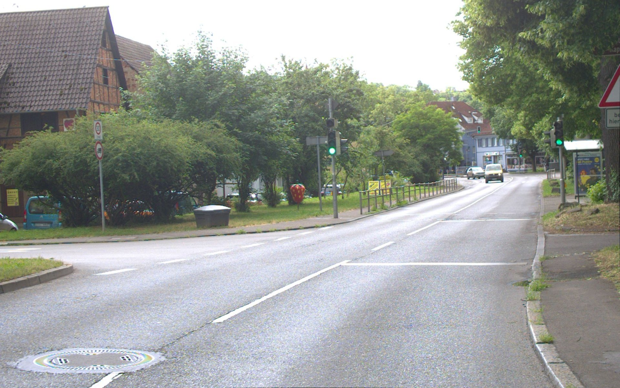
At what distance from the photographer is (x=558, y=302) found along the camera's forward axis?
41.6 feet

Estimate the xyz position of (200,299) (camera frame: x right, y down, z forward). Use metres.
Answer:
(-1.39, 1.40, 14.28)

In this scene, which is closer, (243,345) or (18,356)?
(18,356)

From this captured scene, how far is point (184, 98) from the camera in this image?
44.2 meters

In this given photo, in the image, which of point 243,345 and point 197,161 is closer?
point 243,345

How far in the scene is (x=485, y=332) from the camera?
437 inches

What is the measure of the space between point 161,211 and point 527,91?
1459 centimetres

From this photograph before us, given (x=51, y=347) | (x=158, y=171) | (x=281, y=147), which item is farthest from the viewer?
(x=281, y=147)

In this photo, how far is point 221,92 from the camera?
44.7 metres

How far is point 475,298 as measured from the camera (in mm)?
14411

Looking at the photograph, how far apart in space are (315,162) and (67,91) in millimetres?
13645

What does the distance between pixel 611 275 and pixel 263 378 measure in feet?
29.2

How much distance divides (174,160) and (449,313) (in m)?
23.6

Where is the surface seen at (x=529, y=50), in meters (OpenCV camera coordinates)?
(3.55, -2.22, 17.77)

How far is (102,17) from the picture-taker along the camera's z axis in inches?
2365

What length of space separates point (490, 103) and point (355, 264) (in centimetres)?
2455

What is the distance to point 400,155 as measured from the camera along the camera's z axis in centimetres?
7163

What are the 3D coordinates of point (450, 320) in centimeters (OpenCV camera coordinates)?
(156, 142, 1210)

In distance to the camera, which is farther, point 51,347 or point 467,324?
point 467,324

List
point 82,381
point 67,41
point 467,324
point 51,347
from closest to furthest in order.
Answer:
point 82,381, point 51,347, point 467,324, point 67,41

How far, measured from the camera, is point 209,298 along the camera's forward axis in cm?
1440

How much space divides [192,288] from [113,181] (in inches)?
741

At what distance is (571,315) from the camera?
11.5m
